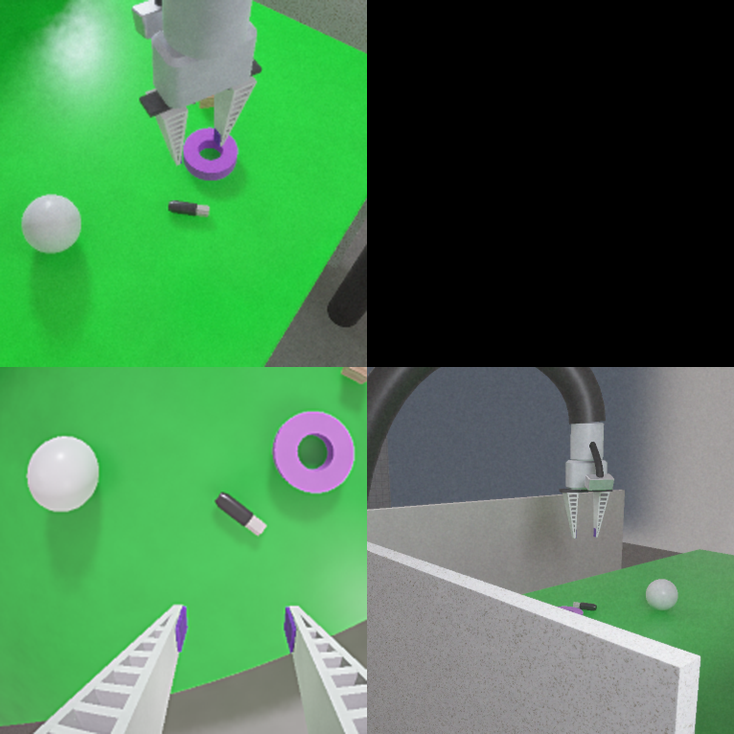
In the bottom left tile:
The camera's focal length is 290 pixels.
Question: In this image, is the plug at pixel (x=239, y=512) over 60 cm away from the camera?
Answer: No.

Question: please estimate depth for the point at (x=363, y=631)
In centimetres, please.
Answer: 65.5

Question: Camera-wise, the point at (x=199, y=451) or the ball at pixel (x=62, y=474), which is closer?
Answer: ball at pixel (x=62, y=474)

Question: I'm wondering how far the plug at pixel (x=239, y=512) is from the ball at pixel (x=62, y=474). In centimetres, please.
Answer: 15.1

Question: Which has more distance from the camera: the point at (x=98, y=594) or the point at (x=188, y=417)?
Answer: point at (x=98, y=594)

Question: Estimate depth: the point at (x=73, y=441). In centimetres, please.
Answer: 22.1

